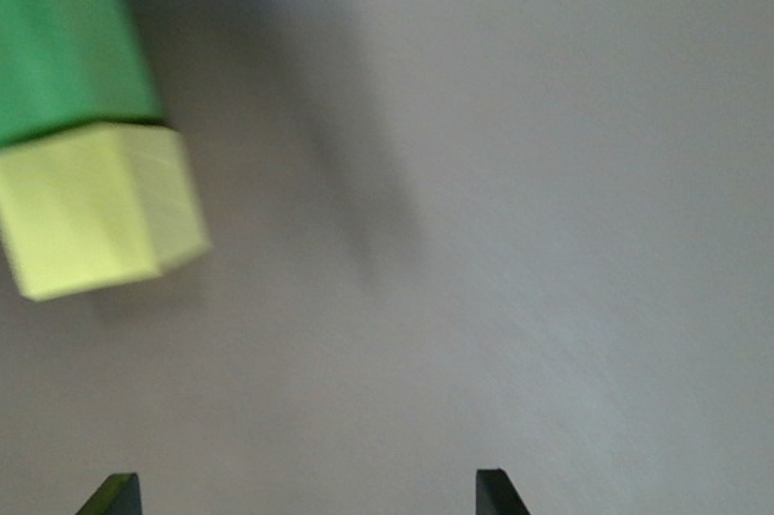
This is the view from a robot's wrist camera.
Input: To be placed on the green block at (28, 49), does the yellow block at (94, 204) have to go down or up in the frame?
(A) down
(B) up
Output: B
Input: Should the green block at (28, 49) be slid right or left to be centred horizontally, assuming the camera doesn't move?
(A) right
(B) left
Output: A
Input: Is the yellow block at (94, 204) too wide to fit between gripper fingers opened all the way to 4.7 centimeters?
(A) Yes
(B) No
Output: A
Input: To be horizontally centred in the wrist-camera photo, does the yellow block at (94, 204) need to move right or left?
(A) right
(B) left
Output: A
